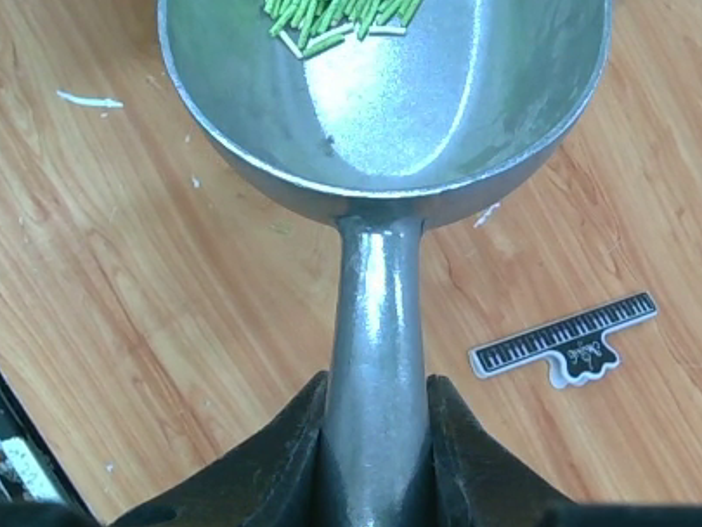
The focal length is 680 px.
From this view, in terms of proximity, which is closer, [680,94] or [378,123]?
[378,123]

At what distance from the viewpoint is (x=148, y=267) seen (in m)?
0.39

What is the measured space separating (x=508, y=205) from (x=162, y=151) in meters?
0.22

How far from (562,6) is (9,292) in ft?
1.07

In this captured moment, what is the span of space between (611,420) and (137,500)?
0.31m

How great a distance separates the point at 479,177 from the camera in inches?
4.30

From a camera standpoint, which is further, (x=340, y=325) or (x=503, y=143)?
(x=503, y=143)

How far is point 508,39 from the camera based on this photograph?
0.15m

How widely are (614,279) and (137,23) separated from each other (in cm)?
35.0

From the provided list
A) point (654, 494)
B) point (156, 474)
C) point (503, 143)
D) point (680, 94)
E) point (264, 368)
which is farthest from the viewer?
point (680, 94)

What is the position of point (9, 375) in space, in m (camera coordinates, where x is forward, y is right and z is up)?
(0.359, -0.175, -0.058)

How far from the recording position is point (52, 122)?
1.273 feet

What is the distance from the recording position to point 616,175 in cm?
48.4

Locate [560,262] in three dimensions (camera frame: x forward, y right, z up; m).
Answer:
(0.459, 0.146, 0.001)

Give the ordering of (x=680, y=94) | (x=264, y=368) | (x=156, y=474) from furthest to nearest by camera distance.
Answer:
(x=680, y=94) → (x=264, y=368) → (x=156, y=474)

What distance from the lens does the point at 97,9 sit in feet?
1.33

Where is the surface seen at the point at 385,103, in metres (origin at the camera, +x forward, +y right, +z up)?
(0.151, 0.008, 0.035)

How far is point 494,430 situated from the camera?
42.4 centimetres

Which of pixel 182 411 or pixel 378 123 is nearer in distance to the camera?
pixel 378 123

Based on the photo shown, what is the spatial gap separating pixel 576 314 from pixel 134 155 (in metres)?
0.30

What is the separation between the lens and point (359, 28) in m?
0.15

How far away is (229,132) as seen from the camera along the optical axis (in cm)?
12.9

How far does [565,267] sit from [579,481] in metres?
0.14
